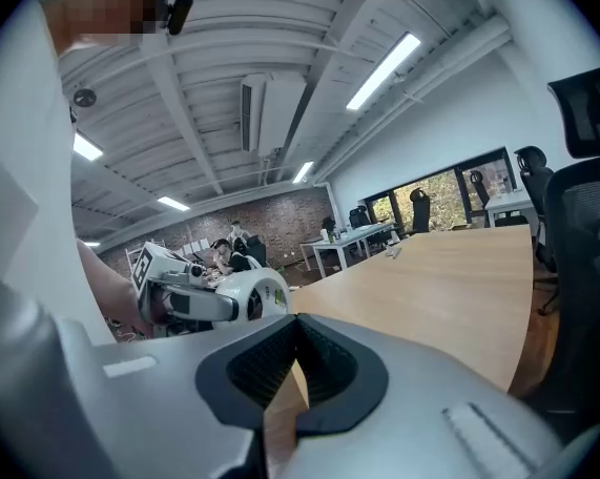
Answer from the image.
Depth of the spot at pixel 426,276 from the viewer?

0.47 meters

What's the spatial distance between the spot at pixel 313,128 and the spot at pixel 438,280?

3.27 meters

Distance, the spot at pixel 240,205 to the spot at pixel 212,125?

2.68 meters

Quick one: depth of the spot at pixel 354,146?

2.96 meters

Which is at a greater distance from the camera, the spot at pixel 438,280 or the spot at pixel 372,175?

the spot at pixel 372,175

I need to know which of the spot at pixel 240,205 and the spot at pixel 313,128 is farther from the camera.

the spot at pixel 240,205

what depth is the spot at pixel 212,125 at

1.89 meters

